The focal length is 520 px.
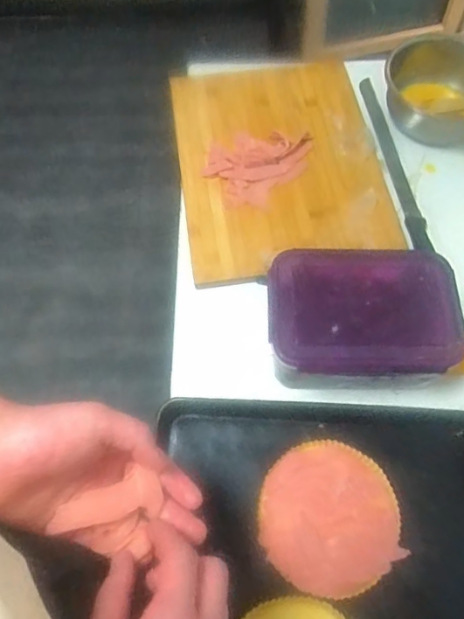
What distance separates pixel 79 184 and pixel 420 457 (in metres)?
1.631

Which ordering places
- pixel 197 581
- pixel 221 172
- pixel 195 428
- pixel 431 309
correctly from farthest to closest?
1. pixel 221 172
2. pixel 195 428
3. pixel 431 309
4. pixel 197 581

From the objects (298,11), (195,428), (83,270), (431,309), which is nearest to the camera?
(431,309)

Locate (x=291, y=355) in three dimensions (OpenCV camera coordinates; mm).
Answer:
(63, 47, 551)

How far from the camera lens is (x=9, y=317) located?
67.50 inches

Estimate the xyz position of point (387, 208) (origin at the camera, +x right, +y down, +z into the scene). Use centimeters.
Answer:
(22.3, -14.5, 73.5)

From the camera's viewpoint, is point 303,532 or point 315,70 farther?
point 315,70

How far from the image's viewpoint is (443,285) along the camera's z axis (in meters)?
0.577

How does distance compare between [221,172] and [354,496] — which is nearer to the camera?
[354,496]

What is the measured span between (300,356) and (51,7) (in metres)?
2.452

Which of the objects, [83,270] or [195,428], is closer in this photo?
[195,428]

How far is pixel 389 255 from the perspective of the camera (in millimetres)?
607

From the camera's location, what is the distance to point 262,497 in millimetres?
576

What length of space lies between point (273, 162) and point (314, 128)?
0.101 meters

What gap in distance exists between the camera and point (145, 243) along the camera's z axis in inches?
70.29

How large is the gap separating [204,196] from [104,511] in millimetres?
497

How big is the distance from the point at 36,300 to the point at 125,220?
40.1 centimetres

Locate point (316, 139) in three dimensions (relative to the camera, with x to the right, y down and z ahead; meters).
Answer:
(0.133, -0.267, 0.804)

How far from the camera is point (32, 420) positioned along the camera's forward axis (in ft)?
1.182

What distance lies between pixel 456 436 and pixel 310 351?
8.39 inches

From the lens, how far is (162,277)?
1709 mm

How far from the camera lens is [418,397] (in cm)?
64.1

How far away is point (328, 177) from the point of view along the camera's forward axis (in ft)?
2.478
